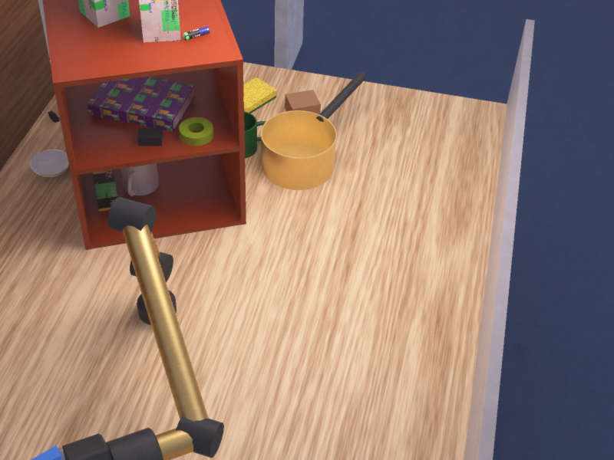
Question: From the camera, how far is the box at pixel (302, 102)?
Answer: 2.23 m

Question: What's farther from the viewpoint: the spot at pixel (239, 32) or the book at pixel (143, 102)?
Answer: the spot at pixel (239, 32)

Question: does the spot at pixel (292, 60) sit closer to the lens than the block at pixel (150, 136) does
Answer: nope

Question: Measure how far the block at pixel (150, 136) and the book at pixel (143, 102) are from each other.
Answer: 0.11 m

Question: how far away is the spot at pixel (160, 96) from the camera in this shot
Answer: 1.90 m

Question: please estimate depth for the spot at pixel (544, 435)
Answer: 2.53 m

